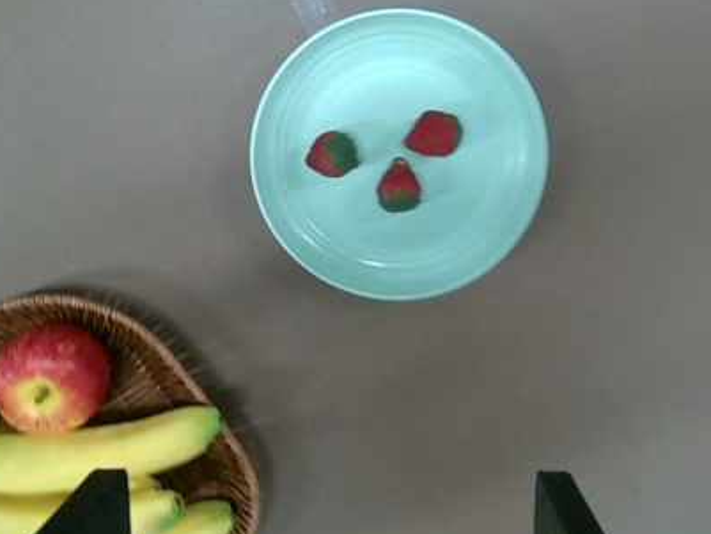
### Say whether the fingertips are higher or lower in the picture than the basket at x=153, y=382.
lower

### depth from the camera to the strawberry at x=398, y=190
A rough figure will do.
around 46 centimetres

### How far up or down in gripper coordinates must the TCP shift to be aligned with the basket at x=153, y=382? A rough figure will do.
9 centimetres down

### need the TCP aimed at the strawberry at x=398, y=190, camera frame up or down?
up

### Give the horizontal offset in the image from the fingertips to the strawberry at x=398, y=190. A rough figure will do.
2 centimetres to the right

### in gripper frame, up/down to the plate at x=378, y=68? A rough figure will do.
14 centimetres up

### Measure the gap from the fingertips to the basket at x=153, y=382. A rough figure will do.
around 39 centimetres

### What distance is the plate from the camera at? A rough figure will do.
around 46 centimetres

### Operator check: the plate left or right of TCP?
right

